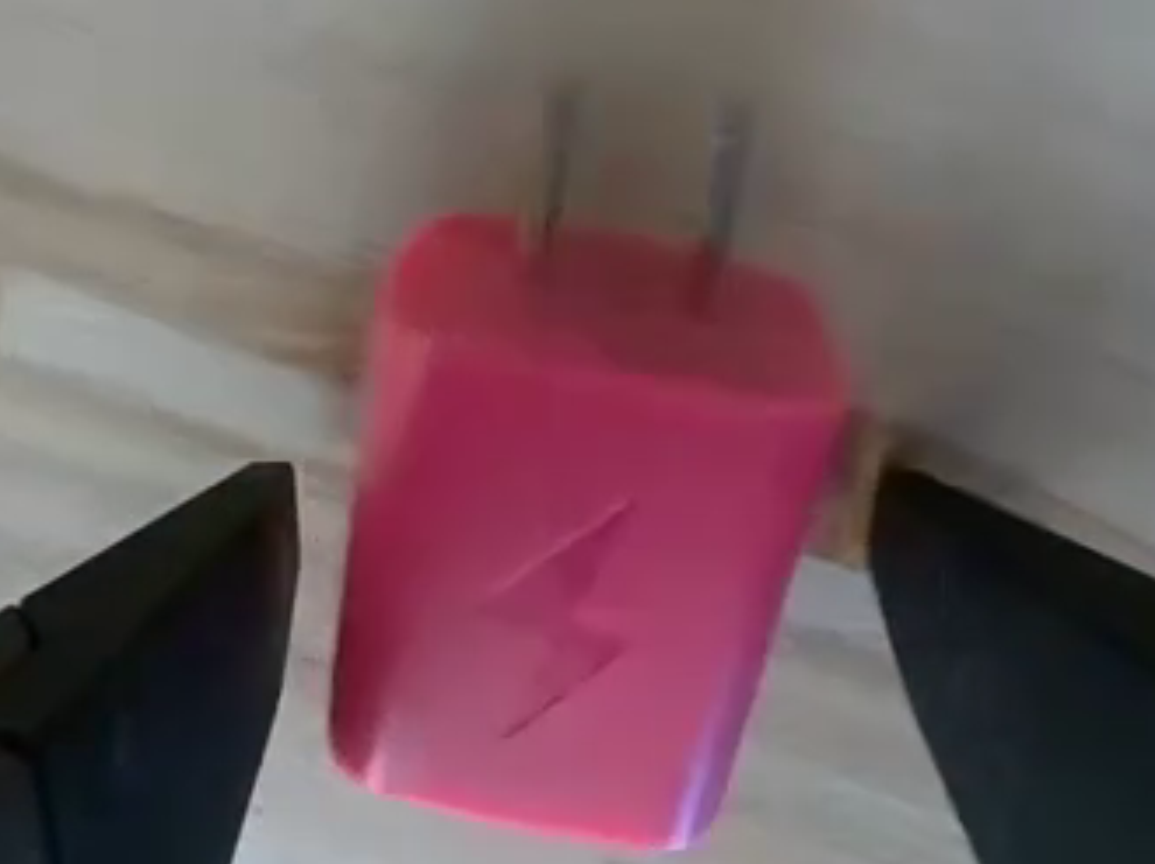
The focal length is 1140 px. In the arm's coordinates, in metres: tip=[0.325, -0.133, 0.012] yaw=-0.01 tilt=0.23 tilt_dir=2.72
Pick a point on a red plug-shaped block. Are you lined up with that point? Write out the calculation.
Red plug-shaped block: pixel (575, 543)
Where the gripper would land: (598, 541)
Offset right in the image ~ 0.001 m
Offset up in the image ~ 0.010 m
Image right, in the arm's axes = (cos(yaw), sin(yaw)) = (cos(-0.01), sin(-0.01)) = (1.000, -0.010)
Image up, in the arm's axes = (-sin(yaw), cos(yaw)) = (0.010, 1.000)
Move = offset right * image right + offset up * image up = 0.001 * (1.000, -0.010) + 0.010 * (0.010, 1.000) = (0.001, 0.010) m
New position = tip + move = (0.325, -0.133) + (0.001, 0.010) = (0.326, -0.123) m
Length of the move = sqrt(0.001**2 + 0.010**2) = 0.010 m
Lined up (within 0.02 m)? 0.010 < 0.02, so yes
